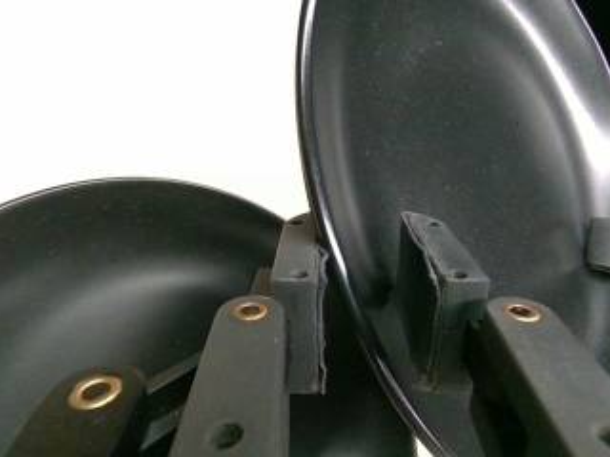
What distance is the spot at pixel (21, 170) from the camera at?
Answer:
20.0 cm.
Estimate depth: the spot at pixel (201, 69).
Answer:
30.0 cm.
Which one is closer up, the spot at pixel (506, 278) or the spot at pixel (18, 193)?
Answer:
The spot at pixel (506, 278).
